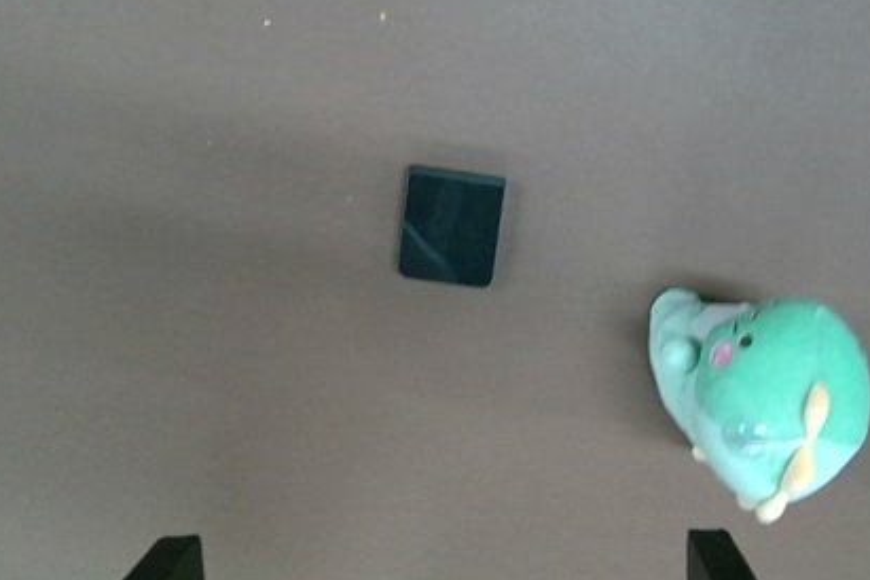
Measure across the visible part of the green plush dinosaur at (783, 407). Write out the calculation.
Real size: about 13.7 cm
Endpoints: (713, 304), (832, 479)
Apparent size = sqrt((832 - 713)^2 + (479 - 304)^2) = 212 px
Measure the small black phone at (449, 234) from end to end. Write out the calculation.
Real size: about 8.2 cm
Endpoints: (443, 282), (457, 172)
Apparent size = sqrt((457 - 443)^2 + (282 - 172)^2) = 111 px
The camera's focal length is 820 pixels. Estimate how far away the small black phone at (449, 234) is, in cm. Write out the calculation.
Depth = focal length * real size / apparent size = 820 * 8.2 / 111 = 60.6 cm
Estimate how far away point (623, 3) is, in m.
0.58
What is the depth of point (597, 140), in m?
0.60
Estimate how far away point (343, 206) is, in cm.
61.7
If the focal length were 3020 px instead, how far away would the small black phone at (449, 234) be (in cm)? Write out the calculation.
Depth = focal length * real size / apparent size = 3020 * 8.2 / 111 = 223.1 cm
